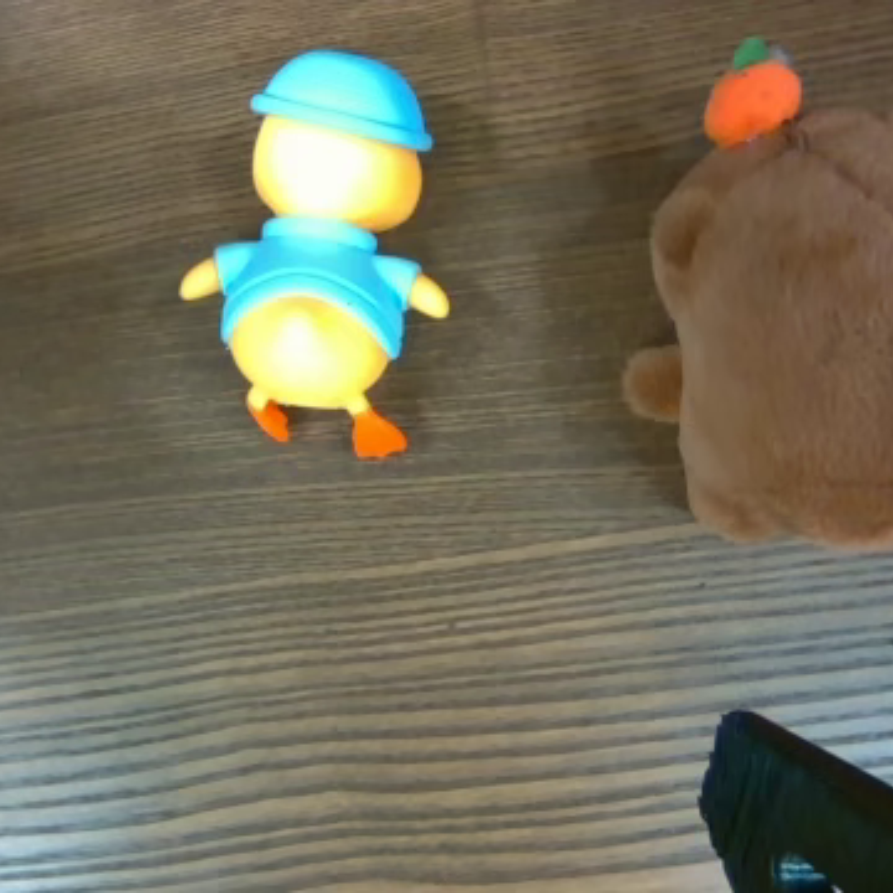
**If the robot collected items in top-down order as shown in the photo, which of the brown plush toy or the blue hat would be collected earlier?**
The blue hat.

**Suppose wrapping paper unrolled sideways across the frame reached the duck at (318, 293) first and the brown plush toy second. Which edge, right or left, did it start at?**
Left.

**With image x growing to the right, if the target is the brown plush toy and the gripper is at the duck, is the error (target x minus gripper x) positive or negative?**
Positive.

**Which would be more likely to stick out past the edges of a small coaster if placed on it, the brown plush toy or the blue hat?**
The brown plush toy.

